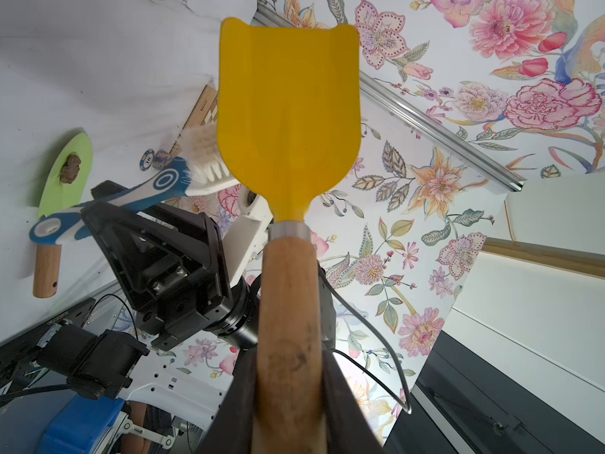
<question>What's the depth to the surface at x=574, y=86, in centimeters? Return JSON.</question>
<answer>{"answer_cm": 51.0}</answer>
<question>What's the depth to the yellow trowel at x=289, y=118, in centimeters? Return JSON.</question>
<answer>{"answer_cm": 10.7}</answer>
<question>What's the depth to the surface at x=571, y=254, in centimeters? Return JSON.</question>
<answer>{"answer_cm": 163.5}</answer>
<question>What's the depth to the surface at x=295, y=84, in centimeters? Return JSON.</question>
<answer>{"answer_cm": 10.8}</answer>
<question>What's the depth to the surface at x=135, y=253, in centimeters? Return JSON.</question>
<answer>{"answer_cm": 18.2}</answer>
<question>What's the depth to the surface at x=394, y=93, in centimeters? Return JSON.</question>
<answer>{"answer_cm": 76.3}</answer>
